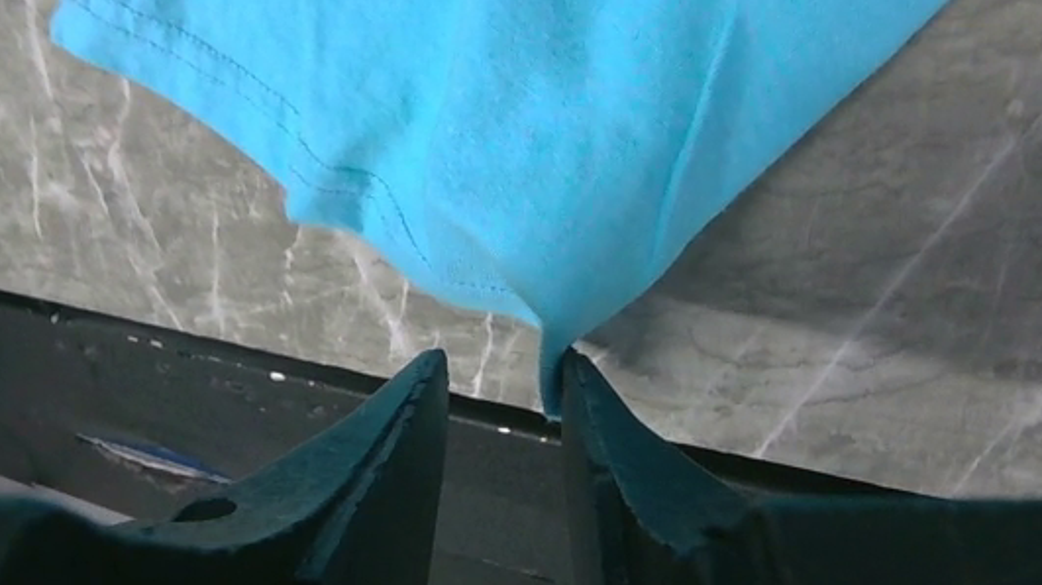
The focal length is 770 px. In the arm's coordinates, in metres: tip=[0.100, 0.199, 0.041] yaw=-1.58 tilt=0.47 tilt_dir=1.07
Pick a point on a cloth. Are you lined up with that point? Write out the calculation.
Cloth: at (511, 42)
Going straight down, the gripper lands at: (534, 324)
Error right in the picture ≈ -0.010 m
Error up in the picture ≈ 0.055 m
Picture right, in the arm's axes = (cos(yaw), sin(yaw)) = (cos(-1.58), sin(-1.58)) = (-0.009, -1.000)
Picture up, in the arm's axes = (-sin(yaw), cos(yaw)) = (1.000, -0.009)
Move = error right · picture right + error up · picture up = -0.010 · (-0.009, -1.000) + 0.055 · (1.000, -0.009) = (0.055, 0.010) m
Goal = tip + move = (0.100, 0.199) + (0.055, 0.010) = (0.155, 0.209) m
Distance to move = √(0.055² + 0.010²) = 0.056 m
Lined up (within 0.02 m)? 0.056 ≥ 0.02, so no
